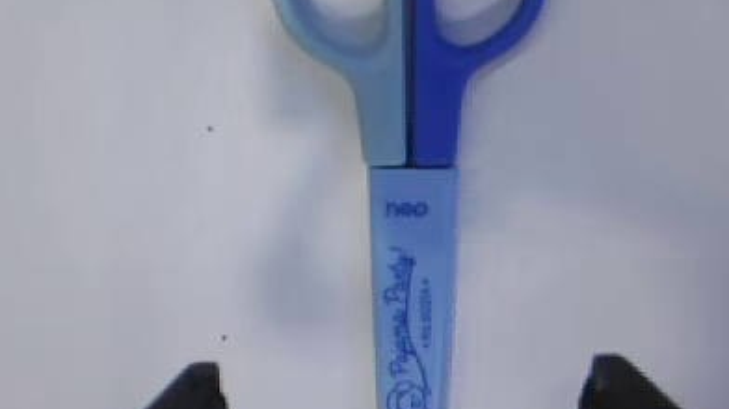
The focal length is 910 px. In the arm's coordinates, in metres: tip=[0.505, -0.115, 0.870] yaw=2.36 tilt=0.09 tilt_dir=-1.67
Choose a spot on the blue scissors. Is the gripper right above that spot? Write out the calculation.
Blue scissors: at (408, 79)
Going straight down, the gripper lands at: (409, 193)
Offset right in the image ≈ -0.001 m
Offset up in the image ≈ 0.022 m
Image right, in the arm's axes = (cos(yaw), sin(yaw)) = (cos(2.36), sin(2.36)) = (-0.710, 0.704)
Image up, in the arm's axes = (-sin(yaw), cos(yaw)) = (-0.704, -0.710)
Move = offset right × image right + offset up × image up = -0.001 × (-0.710, 0.704) + 0.022 × (-0.704, -0.710) = (-0.015, -0.016) m
New position = tip + move = (0.505, -0.115) + (-0.015, -0.016) = (0.490, -0.131) m
Distance to move = √((-0.015)² + (-0.016)²) = 0.022 m
Lined up (within 0.02 m)? 0.022 ≥ 0.02, so no
